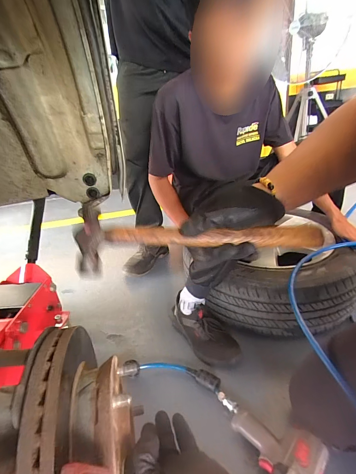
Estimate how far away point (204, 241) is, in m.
0.365
